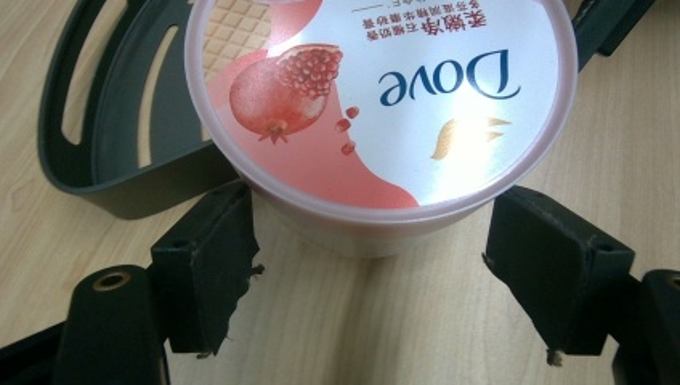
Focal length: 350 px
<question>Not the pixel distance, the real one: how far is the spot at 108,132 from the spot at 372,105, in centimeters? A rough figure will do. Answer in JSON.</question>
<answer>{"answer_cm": 21}</answer>
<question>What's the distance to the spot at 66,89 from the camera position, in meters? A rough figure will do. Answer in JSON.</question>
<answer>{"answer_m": 0.20}</answer>
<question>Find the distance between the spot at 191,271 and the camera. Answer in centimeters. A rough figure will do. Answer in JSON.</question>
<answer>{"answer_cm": 7}</answer>
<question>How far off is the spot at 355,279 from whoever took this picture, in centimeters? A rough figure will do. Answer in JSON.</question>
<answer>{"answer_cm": 18}</answer>
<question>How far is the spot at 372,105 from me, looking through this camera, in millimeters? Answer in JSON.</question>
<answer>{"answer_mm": 71}</answer>
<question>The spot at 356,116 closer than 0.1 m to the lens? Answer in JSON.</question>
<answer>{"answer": true}</answer>
